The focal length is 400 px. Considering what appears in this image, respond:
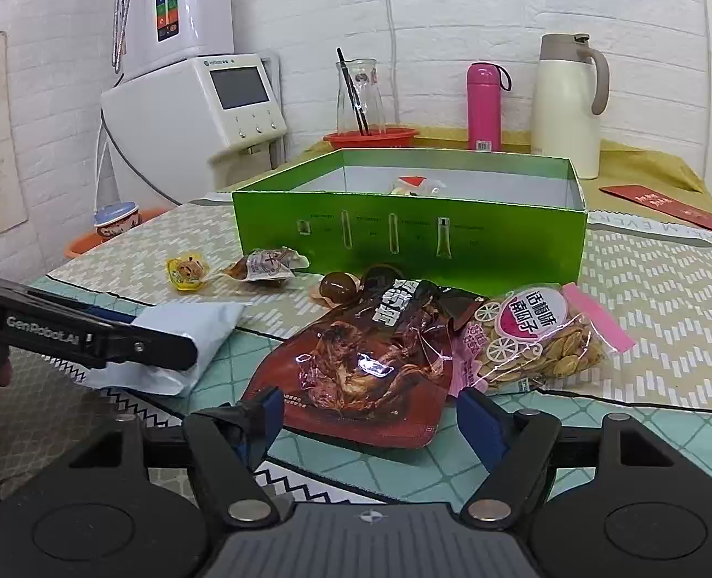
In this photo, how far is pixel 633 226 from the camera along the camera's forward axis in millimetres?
384

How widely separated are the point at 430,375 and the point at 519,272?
0.114m

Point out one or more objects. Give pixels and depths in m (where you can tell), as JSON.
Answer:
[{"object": "brown egg snack", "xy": [341, 287], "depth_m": 0.276}, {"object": "pink label", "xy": [530, 313], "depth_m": 0.198}, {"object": "green box", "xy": [409, 232], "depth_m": 0.278}, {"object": "dark red snack bag", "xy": [365, 362], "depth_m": 0.195}, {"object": "water dispenser", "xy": [195, 116]}]

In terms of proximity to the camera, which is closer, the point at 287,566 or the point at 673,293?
the point at 287,566

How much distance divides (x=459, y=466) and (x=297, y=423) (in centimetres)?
7.5

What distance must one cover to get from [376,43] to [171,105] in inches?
18.24

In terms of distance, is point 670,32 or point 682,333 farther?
point 670,32

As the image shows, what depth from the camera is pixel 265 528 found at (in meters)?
0.051

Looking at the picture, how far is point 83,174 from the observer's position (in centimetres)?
93.2

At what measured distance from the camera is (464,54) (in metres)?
0.702

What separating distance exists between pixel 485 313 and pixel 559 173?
265mm

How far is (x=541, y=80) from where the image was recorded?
0.597m

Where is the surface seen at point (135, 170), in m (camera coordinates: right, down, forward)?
(-0.566, -0.301, 0.903)

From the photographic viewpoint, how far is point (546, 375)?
0.610 ft

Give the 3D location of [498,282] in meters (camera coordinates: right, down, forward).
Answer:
(0.097, -0.005, 0.266)

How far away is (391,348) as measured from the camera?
199mm

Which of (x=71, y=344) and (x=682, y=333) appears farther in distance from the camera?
(x=682, y=333)

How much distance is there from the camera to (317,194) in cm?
29.6
